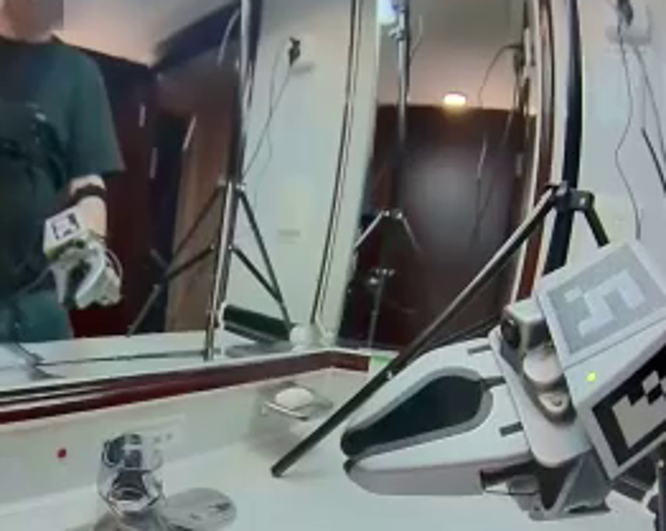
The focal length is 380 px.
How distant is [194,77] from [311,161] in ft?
3.269

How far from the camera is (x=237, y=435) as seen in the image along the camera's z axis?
489 mm

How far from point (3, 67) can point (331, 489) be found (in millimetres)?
1000

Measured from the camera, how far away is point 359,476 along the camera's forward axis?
0.204 m

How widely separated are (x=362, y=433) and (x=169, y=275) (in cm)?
76.7

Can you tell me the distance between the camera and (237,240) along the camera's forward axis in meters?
0.883

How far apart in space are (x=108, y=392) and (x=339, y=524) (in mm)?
300

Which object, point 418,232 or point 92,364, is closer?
point 92,364

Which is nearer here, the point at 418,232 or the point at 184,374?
the point at 184,374

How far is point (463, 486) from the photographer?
0.616ft

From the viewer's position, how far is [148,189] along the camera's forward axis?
1.752m

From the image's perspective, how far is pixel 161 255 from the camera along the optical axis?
881 mm

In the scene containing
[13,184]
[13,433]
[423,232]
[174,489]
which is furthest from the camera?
[423,232]

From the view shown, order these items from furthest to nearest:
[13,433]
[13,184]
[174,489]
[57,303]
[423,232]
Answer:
[423,232] > [57,303] > [13,184] > [174,489] > [13,433]

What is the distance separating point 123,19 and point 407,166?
156.6cm

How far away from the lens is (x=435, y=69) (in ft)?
3.243

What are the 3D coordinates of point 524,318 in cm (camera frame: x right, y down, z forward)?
(10.5, 2.5, 21.5)

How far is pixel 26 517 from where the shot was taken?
223 mm

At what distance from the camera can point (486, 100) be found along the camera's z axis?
3.148ft

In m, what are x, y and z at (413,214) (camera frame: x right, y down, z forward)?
(0.190, -0.121, 0.983)

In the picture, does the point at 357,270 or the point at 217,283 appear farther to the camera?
the point at 357,270

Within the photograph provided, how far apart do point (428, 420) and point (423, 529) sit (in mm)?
257

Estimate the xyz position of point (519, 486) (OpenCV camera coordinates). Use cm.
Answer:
(10.5, 10.5, 18.4)
